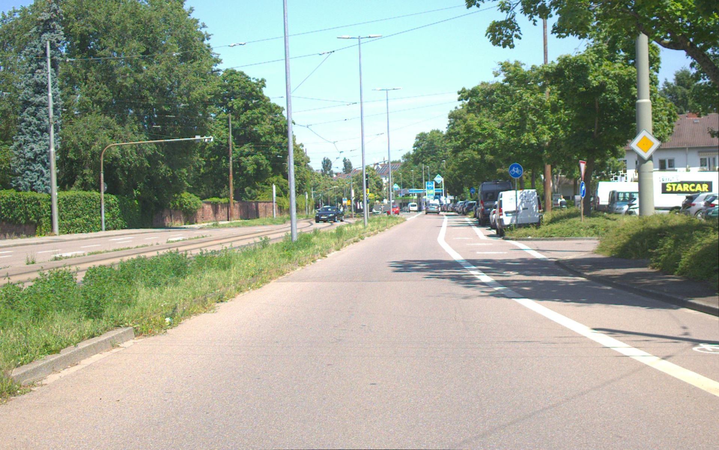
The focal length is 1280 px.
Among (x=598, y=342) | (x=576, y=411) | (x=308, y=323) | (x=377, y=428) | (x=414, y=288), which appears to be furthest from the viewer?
(x=414, y=288)

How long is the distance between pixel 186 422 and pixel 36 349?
309 cm

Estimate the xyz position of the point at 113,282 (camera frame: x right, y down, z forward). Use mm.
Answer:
(-3345, 840, 17630)

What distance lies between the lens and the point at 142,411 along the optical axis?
9330mm

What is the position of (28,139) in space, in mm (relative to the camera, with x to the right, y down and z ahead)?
(-19326, -4727, 75411)

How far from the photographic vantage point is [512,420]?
897 cm

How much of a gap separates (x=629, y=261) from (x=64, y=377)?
17.9m

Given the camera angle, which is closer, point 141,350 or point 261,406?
point 261,406

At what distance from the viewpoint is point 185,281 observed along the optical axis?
20481mm

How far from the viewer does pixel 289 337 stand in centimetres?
1418

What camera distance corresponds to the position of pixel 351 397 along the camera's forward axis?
32.9ft

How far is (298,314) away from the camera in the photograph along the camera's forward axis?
16.9 metres

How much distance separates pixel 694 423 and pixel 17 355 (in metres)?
5.80

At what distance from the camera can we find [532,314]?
16694 mm

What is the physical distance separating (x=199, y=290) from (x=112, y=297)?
4301mm

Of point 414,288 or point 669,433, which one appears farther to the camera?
point 414,288

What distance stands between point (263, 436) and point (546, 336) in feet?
21.3

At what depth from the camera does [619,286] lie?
860 inches

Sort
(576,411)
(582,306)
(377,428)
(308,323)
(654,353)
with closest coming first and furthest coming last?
(377,428), (576,411), (654,353), (308,323), (582,306)

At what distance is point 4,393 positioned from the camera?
32.1ft

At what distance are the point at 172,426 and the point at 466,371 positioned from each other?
11.8 feet

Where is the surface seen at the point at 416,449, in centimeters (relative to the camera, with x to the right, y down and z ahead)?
(37, 142, 801)

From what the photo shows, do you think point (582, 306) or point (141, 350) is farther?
point (582, 306)
